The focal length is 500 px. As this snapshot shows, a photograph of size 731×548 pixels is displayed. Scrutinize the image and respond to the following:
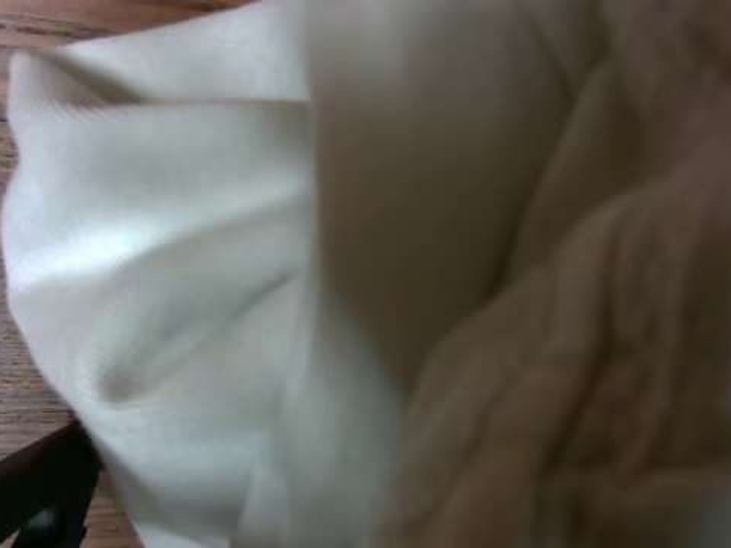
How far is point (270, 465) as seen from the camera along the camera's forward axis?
0.087 m

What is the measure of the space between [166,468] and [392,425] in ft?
0.133

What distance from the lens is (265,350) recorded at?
8.5 cm

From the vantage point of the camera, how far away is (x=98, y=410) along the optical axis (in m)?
0.082

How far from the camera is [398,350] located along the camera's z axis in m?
0.088

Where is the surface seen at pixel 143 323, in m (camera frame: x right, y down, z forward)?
(-0.037, 0.008, 0.080)

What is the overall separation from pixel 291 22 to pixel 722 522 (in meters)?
0.091

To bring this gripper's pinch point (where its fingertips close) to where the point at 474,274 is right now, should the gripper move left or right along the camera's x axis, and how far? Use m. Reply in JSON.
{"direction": "right", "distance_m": 0.026}

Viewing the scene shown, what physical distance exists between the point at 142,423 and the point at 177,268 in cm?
2.8

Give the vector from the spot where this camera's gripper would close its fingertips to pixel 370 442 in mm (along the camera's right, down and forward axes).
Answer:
(8, -4, -7)

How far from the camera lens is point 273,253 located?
8.3 cm

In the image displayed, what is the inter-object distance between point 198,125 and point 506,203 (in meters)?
0.054

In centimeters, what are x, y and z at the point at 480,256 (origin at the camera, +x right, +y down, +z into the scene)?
(2.0, -0.3, 9.0)

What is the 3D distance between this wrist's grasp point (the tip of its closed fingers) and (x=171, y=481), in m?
0.030

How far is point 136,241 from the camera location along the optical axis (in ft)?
0.257

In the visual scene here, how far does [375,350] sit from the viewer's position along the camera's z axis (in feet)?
0.285

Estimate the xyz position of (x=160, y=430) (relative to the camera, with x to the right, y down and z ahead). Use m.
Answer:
(-0.035, 0.027, 0.083)

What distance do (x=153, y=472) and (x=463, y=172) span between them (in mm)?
76

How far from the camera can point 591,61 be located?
0.284 feet

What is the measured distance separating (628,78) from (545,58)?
0.015m

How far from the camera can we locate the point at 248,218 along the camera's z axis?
3.17 inches
